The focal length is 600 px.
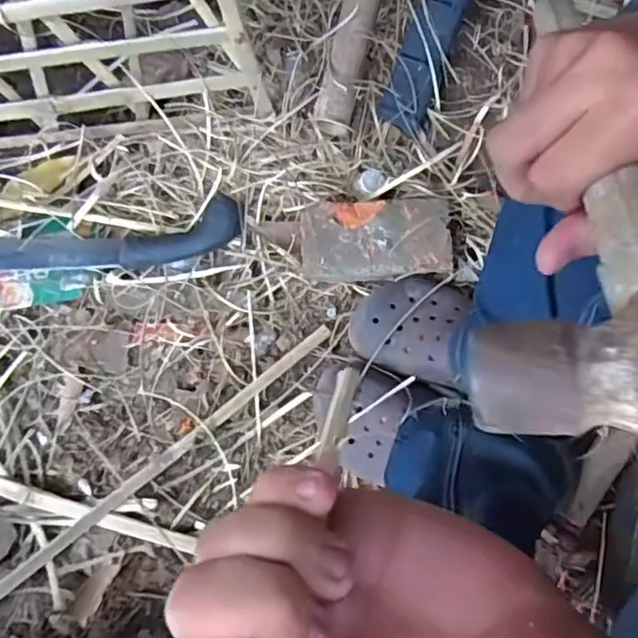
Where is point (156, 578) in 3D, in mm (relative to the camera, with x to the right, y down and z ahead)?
(-165, 264, 684)

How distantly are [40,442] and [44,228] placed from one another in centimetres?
24.7

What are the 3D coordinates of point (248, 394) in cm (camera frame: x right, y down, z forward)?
(-7.5, 8.0, 69.6)

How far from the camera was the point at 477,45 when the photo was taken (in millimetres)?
724

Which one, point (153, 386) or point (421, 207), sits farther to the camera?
point (153, 386)

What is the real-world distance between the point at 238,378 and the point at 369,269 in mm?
193

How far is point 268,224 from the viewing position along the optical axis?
27.95 inches

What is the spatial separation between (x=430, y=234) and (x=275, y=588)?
538 mm

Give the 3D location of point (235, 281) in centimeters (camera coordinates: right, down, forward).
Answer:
(-9.6, -4.8, 71.8)

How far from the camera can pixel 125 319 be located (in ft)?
2.38

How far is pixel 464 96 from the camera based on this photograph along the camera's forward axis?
723 millimetres

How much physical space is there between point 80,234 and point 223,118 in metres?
0.22

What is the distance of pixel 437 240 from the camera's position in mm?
653

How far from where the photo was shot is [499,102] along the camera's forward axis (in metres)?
0.68

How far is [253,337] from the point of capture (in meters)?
0.71

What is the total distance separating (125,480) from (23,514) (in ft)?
0.35

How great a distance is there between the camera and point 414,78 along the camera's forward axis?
69.8cm

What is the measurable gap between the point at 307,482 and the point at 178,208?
61.8 cm

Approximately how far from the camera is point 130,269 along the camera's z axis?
72.0 centimetres

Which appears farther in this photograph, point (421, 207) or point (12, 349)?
point (12, 349)
